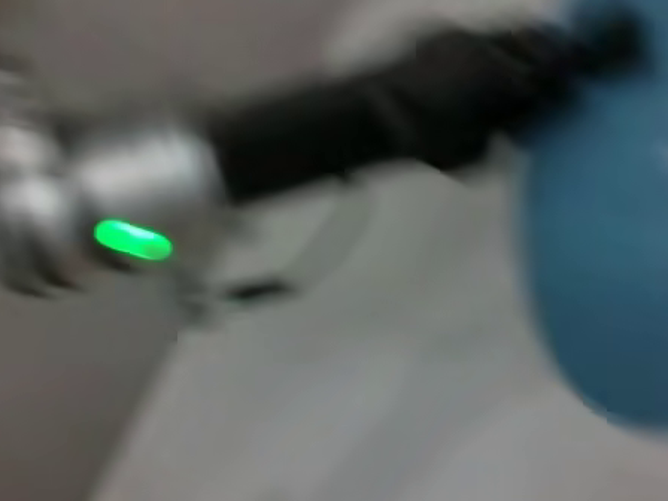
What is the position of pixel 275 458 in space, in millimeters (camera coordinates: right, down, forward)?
(-39, 139, 602)

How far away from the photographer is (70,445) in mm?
1008

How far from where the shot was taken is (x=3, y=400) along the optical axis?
3.136 ft

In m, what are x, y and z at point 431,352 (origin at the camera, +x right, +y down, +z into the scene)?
(0.059, 0.061, 0.542)

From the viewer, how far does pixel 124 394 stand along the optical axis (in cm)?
102.8

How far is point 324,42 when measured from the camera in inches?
33.83

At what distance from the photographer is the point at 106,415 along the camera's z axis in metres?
1.024

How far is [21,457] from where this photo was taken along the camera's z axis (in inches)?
38.61

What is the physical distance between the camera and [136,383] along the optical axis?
1.031m

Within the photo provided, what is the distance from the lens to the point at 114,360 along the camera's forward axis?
39.80 inches

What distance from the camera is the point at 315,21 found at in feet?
2.714

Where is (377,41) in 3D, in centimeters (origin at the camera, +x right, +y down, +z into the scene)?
(3.8, -18.0, 77.7)
